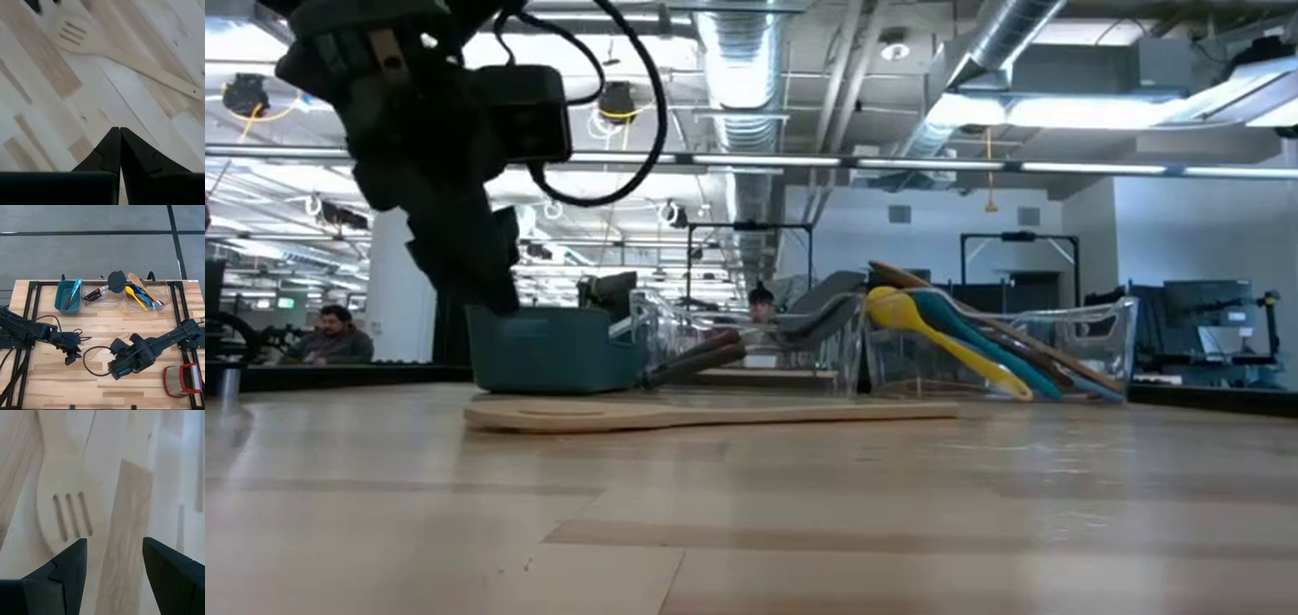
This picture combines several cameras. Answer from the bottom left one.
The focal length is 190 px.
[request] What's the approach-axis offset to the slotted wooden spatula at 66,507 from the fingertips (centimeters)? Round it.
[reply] 6 centimeters
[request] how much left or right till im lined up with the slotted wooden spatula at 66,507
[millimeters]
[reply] 41 millimeters to the left
